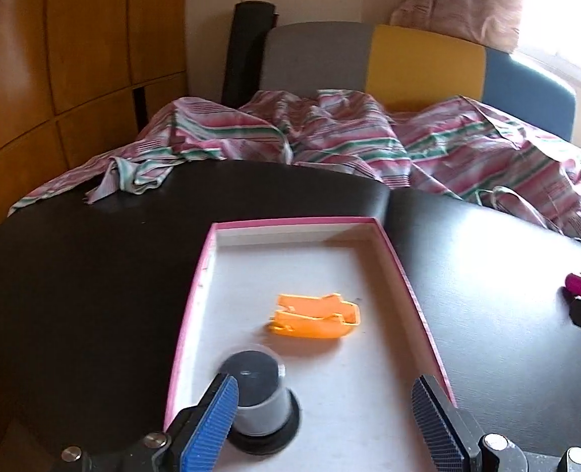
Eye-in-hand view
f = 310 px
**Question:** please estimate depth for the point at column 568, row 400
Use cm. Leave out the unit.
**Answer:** 17.6

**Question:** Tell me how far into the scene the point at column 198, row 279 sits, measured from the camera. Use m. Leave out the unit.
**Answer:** 0.278

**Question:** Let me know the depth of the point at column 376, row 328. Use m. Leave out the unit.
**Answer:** 0.255

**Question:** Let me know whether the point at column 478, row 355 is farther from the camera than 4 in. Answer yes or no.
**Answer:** yes

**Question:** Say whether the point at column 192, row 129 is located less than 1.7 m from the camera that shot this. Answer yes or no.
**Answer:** yes

